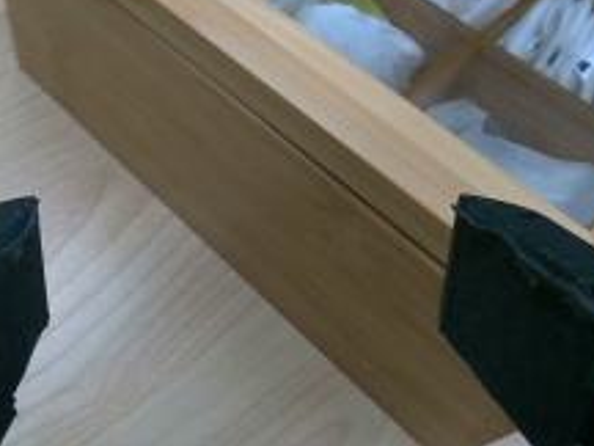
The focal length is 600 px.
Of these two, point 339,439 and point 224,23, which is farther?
point 339,439

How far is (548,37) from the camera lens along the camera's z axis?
0.203 metres

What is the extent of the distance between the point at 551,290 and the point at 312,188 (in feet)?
0.276

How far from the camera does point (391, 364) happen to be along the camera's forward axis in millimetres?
181

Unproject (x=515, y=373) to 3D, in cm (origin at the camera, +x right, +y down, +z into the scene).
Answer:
(3.1, 2.2, 9.1)

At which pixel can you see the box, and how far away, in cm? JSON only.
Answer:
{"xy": [284, 210], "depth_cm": 17.4}

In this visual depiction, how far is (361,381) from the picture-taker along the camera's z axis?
0.198 m

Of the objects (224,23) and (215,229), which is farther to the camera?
(215,229)

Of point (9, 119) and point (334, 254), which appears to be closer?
point (334, 254)

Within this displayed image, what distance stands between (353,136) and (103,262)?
0.352ft

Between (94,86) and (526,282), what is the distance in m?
0.172

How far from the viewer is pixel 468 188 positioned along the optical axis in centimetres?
14.4

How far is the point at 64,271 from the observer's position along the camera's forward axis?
0.201 metres

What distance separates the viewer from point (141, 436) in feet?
0.579

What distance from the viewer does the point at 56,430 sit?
0.171 meters

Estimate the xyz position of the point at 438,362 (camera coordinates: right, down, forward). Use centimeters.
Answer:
(3.7, 3.7, 16.5)

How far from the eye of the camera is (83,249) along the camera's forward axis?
207mm

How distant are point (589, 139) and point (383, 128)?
0.077 meters
